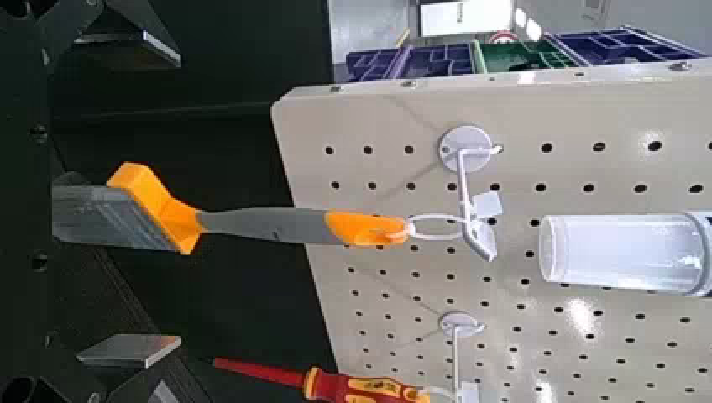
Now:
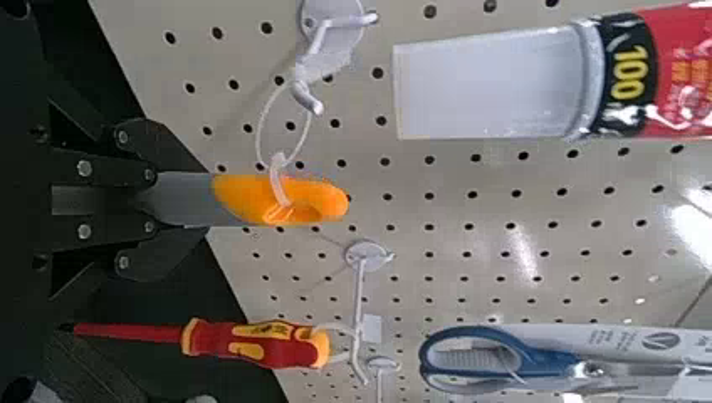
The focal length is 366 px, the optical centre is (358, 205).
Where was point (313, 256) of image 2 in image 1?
[410, 319]
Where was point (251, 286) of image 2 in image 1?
[347, 337]
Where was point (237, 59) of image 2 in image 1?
[379, 168]
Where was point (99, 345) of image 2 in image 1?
[195, 368]
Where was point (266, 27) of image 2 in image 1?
[408, 149]
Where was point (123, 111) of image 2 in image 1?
[270, 192]
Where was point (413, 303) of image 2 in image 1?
[495, 368]
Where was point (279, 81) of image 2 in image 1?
[412, 186]
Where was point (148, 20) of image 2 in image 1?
[315, 138]
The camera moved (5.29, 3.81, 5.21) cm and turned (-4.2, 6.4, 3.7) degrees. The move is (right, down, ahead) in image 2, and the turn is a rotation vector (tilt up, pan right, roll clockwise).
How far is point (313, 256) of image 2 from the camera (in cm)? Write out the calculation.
In image 1: (410, 319)
Lens distortion: small
Corrected for the turn = (410, 319) rotated by (4.2, -6.4, -3.7) degrees = (374, 287)
Disparity in x = 374 - 313 = 61 px
Pixels from centre = 374 - 358 = 16 px
Depth = (focal length × move right - pixels from centre × move ahead) / disparity = (366 × 5.29 - 16 × 5.21) / 61 = (1936.14 - 83.36) / 61 = 1852.78 / 61 = 30.4 cm
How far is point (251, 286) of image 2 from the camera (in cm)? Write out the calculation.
In image 1: (347, 337)
Lens distortion: small
Corrected for the turn = (347, 337) rotated by (4.2, -6.4, -3.7) degrees = (314, 310)
Disparity in x = 314 - 251 = 63 px
Pixels from centre = 314 - 358 = -44 px
Depth = (focal length × move right - pixels from centre × move ahead) / disparity = (366 × 5.29 - (-44) × 5.21) / 63 = (1936.14 - (-229.24)) / 63 = 2165.38 / 63 = 34.4 cm
